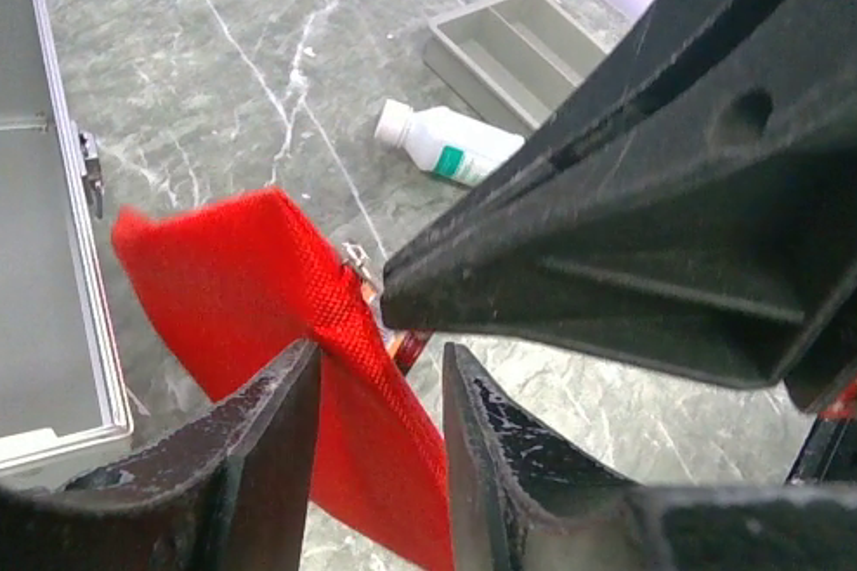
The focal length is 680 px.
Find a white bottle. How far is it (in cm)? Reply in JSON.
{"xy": [448, 143], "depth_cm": 45.7}
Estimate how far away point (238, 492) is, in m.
0.07
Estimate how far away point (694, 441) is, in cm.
43.1
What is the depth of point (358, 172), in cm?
46.8
